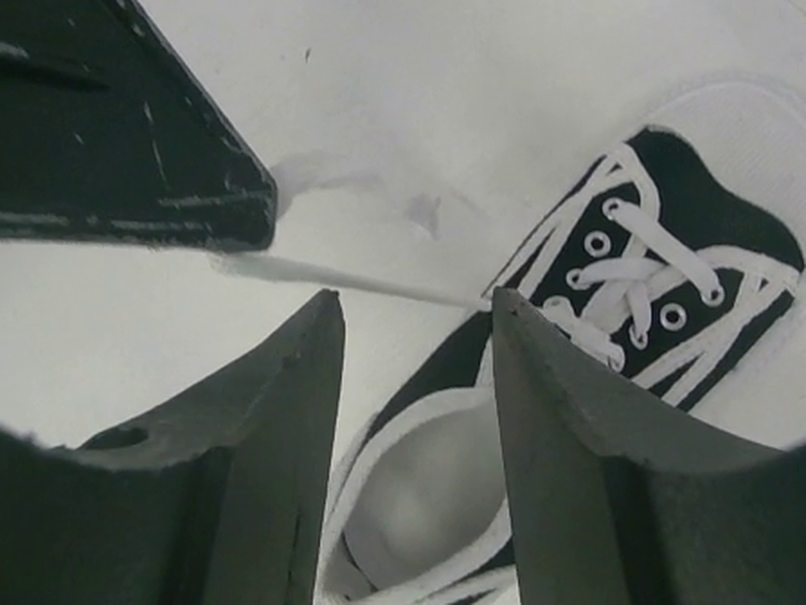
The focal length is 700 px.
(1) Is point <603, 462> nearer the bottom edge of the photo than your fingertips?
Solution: Yes.
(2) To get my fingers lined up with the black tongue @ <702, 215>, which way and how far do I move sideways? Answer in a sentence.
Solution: The left-right offset of the black tongue @ <702, 215> with respect to the end effector is 9.9 cm to the right.
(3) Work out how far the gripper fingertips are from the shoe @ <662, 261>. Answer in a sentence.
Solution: The separation between the fingertips and the shoe @ <662, 261> measures 12.0 cm.
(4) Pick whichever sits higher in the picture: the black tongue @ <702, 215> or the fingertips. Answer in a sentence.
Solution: The black tongue @ <702, 215> is higher in the picture.
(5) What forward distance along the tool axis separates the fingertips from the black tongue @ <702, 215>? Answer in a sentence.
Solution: Looking down the gripper's axis, the fingertips are behind the black tongue @ <702, 215> by 7.6 cm.
